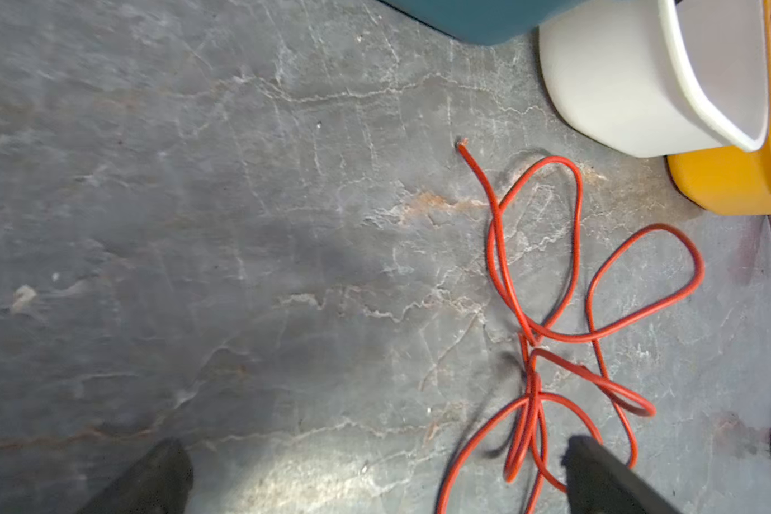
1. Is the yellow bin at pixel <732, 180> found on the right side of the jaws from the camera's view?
Yes
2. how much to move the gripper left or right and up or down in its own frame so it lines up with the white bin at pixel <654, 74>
Right by 12.8 cm and up by 7.7 cm
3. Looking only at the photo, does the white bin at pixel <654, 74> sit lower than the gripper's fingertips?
No
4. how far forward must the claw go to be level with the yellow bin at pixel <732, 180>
20.5 cm
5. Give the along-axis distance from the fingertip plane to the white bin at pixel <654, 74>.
11.7 cm
